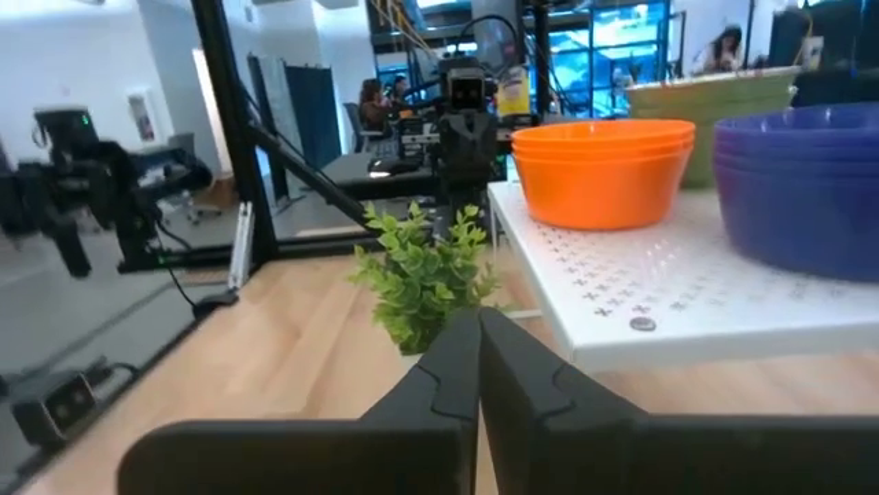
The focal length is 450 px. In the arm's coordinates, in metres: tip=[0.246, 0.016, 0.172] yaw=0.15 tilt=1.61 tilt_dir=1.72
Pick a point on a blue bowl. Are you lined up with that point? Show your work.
Blue bowl: pixel (801, 222)
Where the gripper would land, going straight down: below the image
Gap right in the image ≈ 0.147 m
Gap up in the image ≈ 0.087 m
Image right, in the arm's axes = (cos(yaw), sin(yaw)) = (cos(0.15), sin(0.15)) = (0.989, 0.149)
Image up, in the arm's axes = (-sin(yaw), cos(yaw)) = (-0.149, 0.989)
Move = gap right * image right + gap up * image up = 0.147 * (0.989, 0.149) + 0.087 * (-0.149, 0.989) = (0.132, 0.108) m
Target = tip + move = (0.246, 0.016) + (0.132, 0.108) = (0.378, 0.124) m
Distance to move = sqrt(0.132^2 + 0.108^2) = 0.171 m
Lined up (within 0.02 m)? 0.171 >= 0.02, so no
